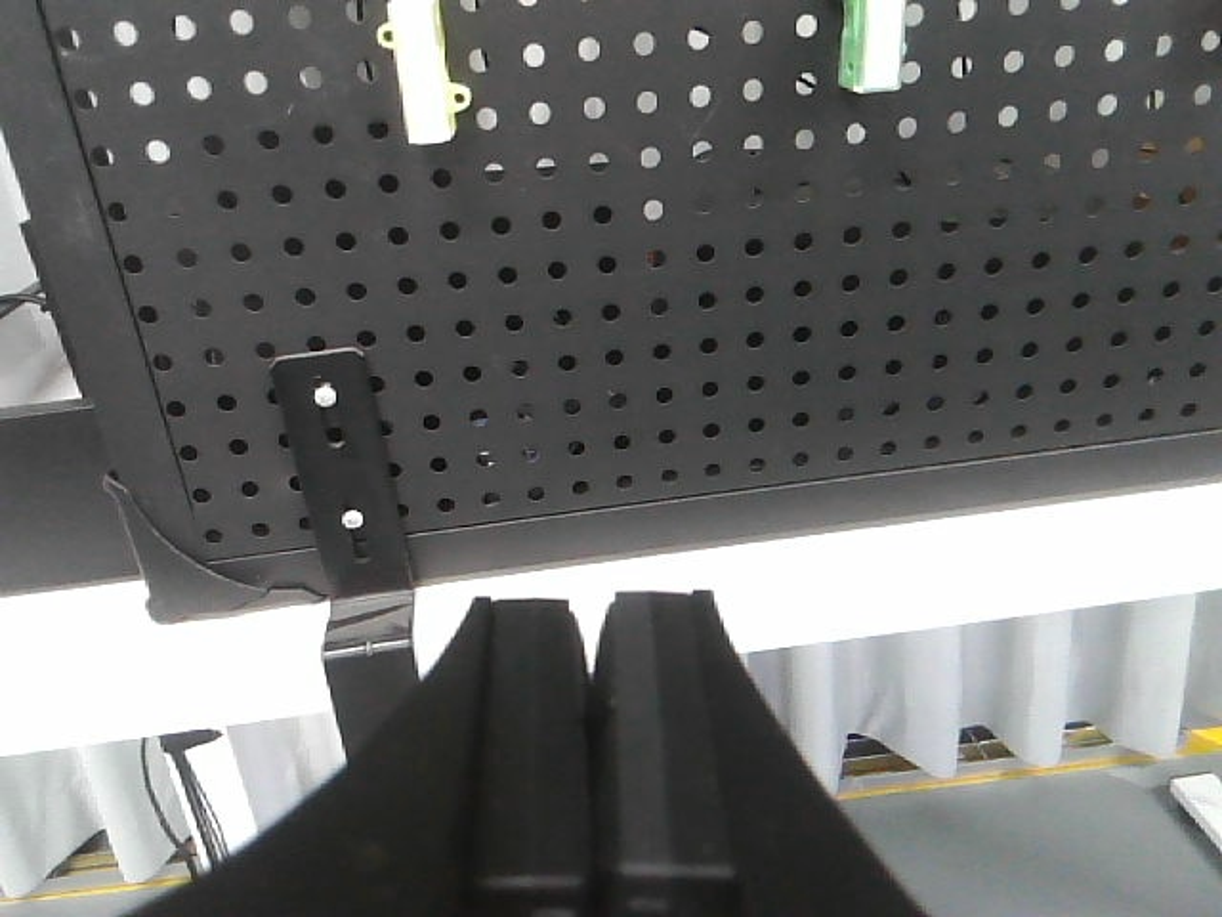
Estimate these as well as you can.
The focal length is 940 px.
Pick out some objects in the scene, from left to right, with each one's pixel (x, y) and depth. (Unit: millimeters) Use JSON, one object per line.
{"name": "black metal bracket", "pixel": [182, 589], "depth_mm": 343}
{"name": "black metal bracket", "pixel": [333, 423], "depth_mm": 320}
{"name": "black perforated metal panel", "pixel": [657, 251], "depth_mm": 312}

